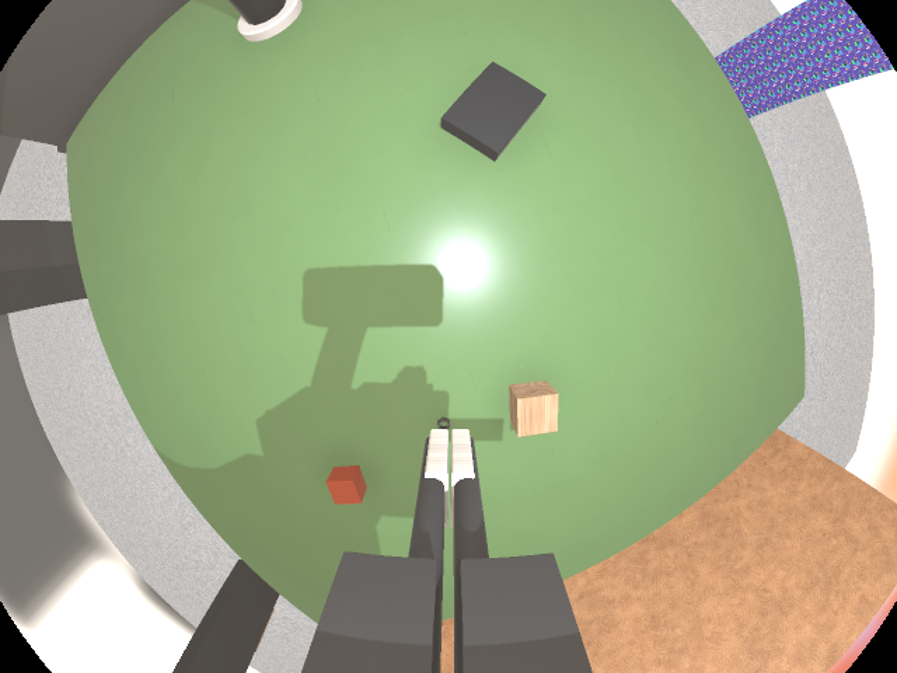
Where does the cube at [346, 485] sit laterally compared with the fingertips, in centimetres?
11.3 left
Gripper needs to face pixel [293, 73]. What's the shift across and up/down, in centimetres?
18.1 left, 31.0 up
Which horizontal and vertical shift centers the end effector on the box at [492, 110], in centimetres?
4.0 right, 22.2 up
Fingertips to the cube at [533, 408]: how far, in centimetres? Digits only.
20.8
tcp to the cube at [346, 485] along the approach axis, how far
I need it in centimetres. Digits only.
18.6
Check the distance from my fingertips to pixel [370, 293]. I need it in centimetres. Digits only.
23.5
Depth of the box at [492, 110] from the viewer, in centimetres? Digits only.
25.3
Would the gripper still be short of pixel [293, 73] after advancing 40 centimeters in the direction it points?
no
